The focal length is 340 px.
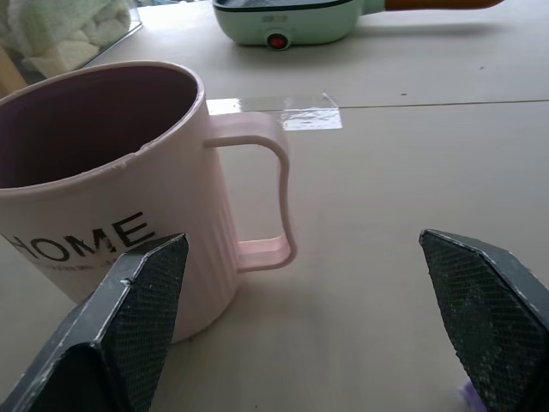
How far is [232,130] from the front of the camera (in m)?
0.108

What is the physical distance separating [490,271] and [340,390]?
7.8 centimetres

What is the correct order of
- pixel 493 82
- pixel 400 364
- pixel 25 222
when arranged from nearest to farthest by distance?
1. pixel 25 222
2. pixel 400 364
3. pixel 493 82

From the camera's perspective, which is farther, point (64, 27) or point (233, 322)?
point (64, 27)

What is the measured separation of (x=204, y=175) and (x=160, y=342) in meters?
0.059

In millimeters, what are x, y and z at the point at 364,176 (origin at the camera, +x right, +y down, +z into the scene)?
(59, -18, 207)

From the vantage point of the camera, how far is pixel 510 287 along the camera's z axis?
0.064m

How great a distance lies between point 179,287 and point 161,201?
0.028 m

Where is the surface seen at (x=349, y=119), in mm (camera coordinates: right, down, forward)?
(61, -66, 258)

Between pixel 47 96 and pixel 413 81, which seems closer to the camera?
pixel 47 96

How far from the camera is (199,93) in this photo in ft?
0.340

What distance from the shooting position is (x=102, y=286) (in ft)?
0.217

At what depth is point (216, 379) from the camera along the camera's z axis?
12.9 centimetres

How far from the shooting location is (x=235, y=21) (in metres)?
0.360

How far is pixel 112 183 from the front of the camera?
9.1 centimetres

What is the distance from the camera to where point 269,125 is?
0.111 m

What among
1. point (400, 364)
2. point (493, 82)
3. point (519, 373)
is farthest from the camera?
point (493, 82)

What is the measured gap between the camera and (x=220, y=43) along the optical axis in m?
0.411

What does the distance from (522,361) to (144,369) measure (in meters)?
0.072

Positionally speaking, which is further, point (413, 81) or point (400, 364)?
point (413, 81)

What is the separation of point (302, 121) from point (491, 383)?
0.219m

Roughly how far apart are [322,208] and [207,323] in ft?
0.285

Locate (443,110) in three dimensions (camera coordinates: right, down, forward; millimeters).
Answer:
(132, -73, 254)
